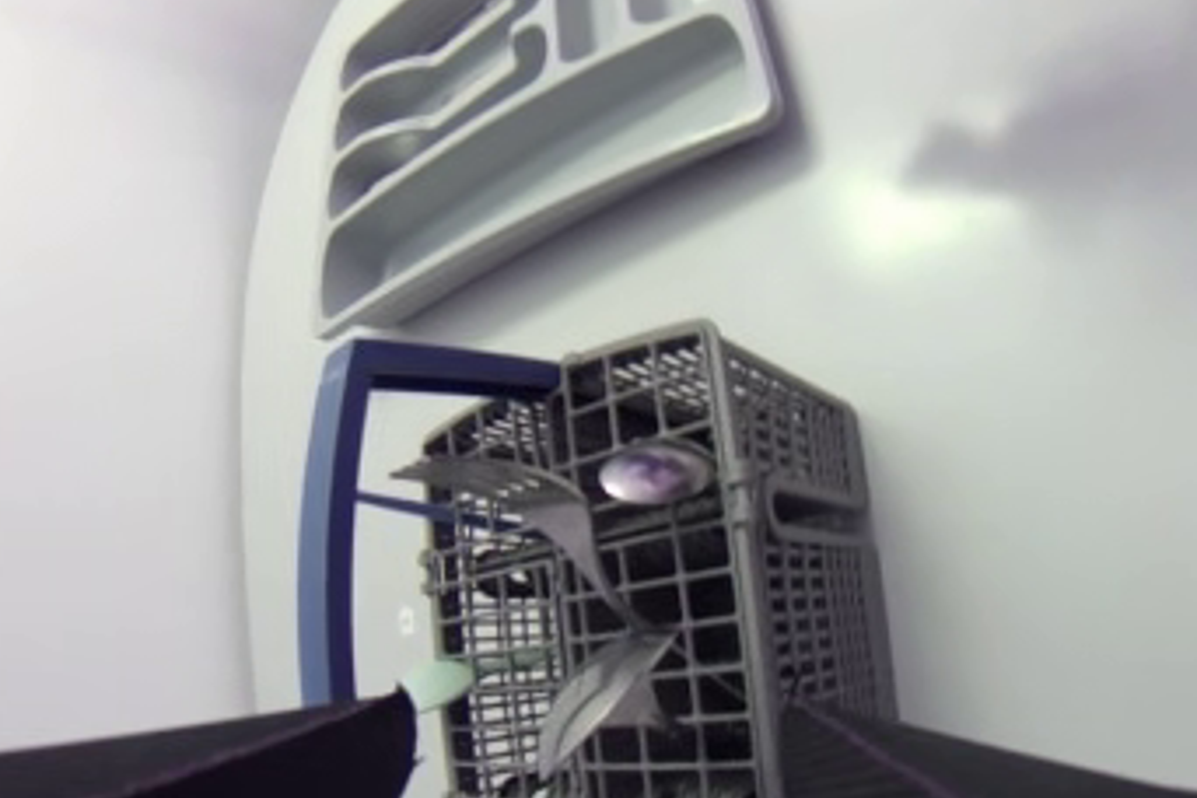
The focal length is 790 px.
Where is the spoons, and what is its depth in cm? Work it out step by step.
Location: (645, 467)
Edges: (600, 474), (708, 474)
Apparent span = 708 - 600 = 108 px
Real span ≈ 3.3 cm
Distance = focal length · real span / apparent span = 790 · 3.3 / 108 = 24.1 cm
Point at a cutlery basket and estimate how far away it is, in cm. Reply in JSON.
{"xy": [817, 568], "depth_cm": 27.3}
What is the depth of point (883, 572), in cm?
32.4
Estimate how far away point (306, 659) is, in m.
0.192
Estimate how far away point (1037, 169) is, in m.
0.288
